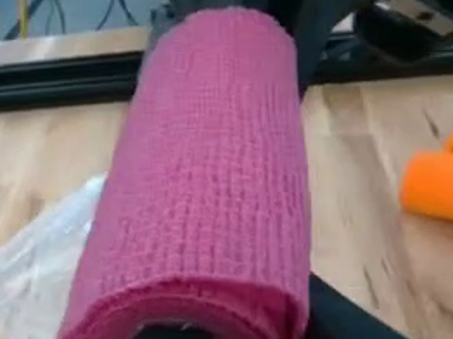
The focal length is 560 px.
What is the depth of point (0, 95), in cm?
59.3
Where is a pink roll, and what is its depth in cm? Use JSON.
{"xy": [194, 256], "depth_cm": 8.2}
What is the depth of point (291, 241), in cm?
9.2
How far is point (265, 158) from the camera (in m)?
0.104
